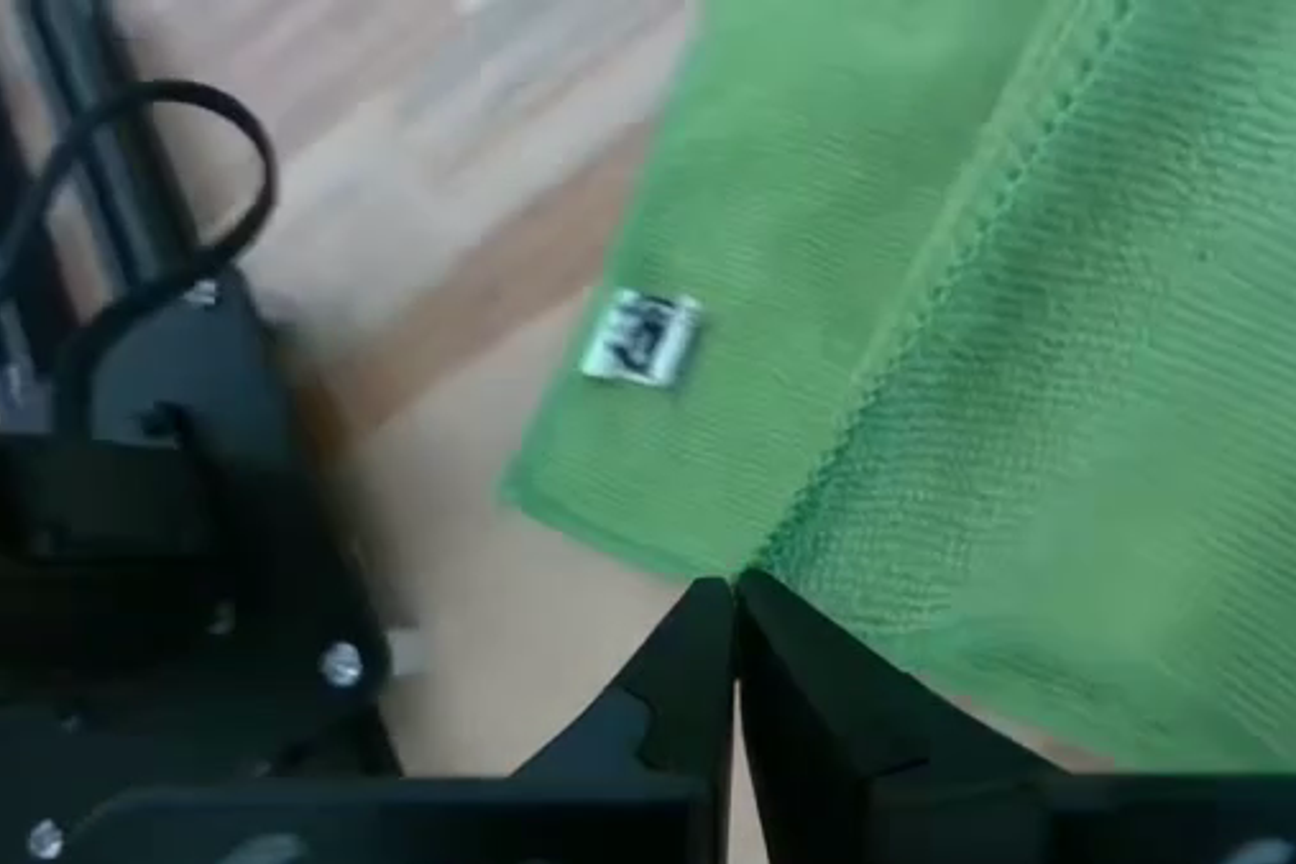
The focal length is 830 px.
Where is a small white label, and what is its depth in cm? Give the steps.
Pixel: (645, 338)
Opposite edges: (591, 330), (692, 345)
Apparent size = sqrt((692 - 591)^2 + (345 - 330)^2) = 102 px
Actual size: about 2.4 cm
Depth = focal length * actual size / apparent size = 830 * 2.4 / 102 = 19.5 cm
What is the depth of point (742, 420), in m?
0.190
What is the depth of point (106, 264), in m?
0.239
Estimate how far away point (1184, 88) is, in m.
0.162
